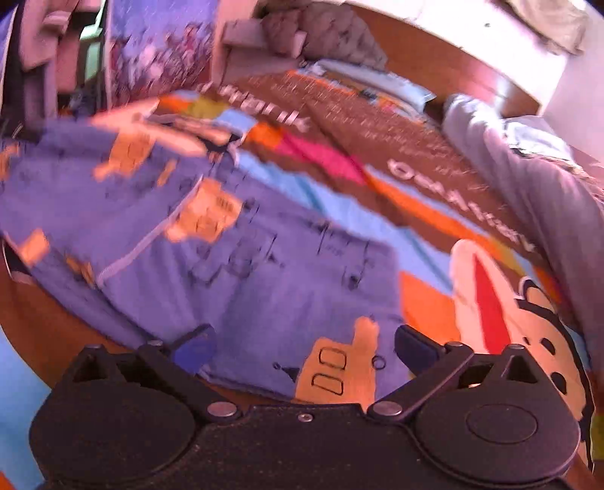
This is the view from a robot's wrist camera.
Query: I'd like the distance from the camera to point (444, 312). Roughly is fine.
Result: 0.24 m.
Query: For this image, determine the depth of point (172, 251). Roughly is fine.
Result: 0.16 m.
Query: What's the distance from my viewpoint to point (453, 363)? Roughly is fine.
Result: 0.07 m.
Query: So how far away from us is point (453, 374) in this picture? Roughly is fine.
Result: 0.07 m.
